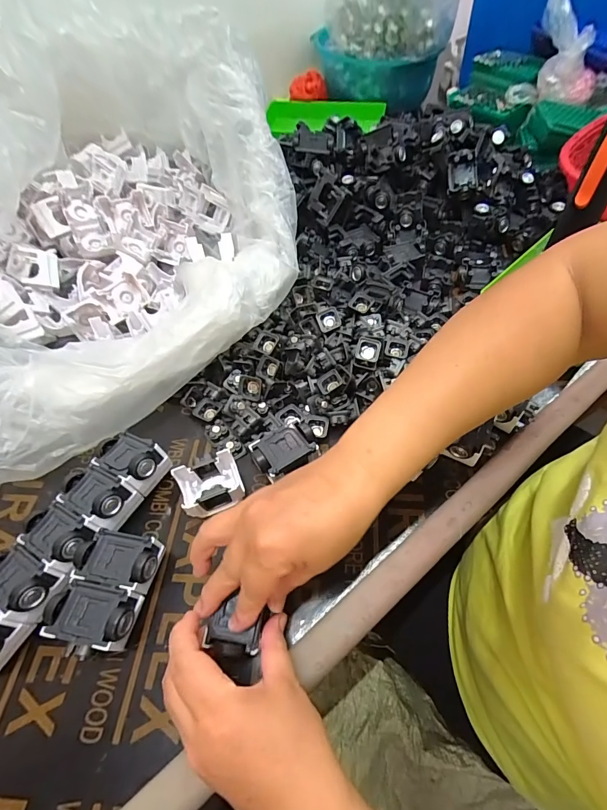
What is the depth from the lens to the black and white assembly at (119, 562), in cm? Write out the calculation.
Edges: (84, 553), (159, 567)
Actual size parallel to the image plane ≈ 6.8 cm
Apparent size = √((159 - 84)² + (567 - 553)²) = 76 px
Focal length ≈ 390 px
Depth = focal length · actual size / apparent size = 390 · 6.8 / 76 = 34.9 cm
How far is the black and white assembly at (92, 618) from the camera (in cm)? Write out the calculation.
Edges: (58, 601), (131, 634)
Actual size parallel to the image plane ≈ 6.7 cm
Apparent size = √((131 - 58)² + (634 - 601)²) = 80 px
Depth = focal length · actual size / apparent size = 390 · 6.7 / 80 = 32.7 cm
